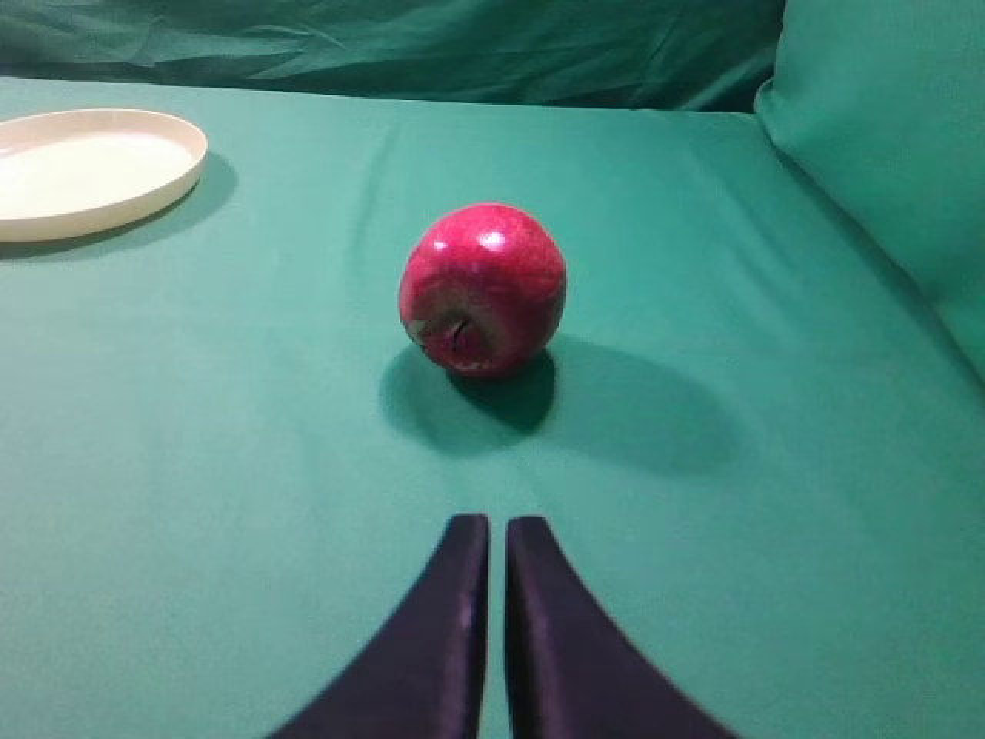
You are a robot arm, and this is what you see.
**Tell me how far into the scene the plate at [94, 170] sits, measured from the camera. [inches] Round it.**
21

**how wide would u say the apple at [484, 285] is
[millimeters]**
77

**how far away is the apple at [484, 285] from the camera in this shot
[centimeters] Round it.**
32

